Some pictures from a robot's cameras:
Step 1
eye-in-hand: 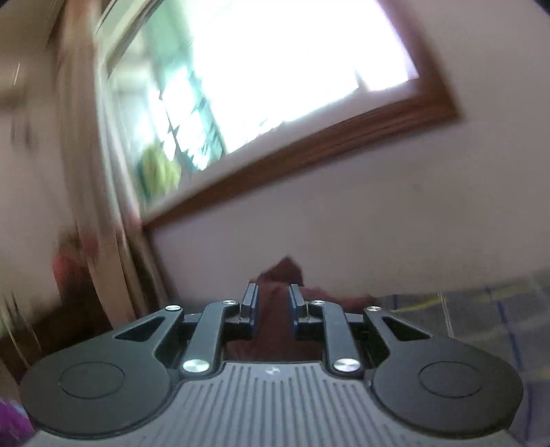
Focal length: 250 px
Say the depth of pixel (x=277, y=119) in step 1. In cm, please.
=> 68.3 cm
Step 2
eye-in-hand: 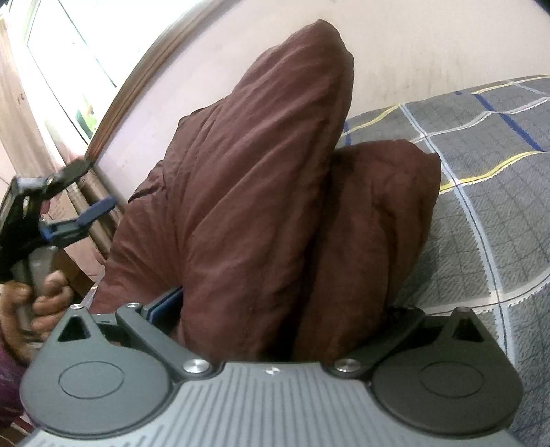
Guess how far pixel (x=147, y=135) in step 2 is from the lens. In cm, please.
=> 67.9 cm
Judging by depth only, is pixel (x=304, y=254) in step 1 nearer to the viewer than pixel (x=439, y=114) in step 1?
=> no
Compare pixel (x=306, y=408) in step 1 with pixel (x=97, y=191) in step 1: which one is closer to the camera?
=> pixel (x=306, y=408) in step 1
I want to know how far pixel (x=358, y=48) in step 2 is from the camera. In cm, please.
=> 36.8 cm
